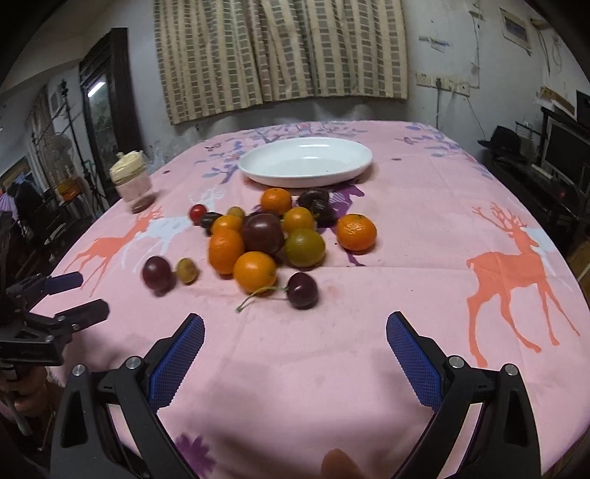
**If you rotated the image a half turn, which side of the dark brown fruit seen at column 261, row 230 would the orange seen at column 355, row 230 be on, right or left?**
Left.

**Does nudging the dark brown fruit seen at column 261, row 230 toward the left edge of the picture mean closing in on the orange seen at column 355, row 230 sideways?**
No.

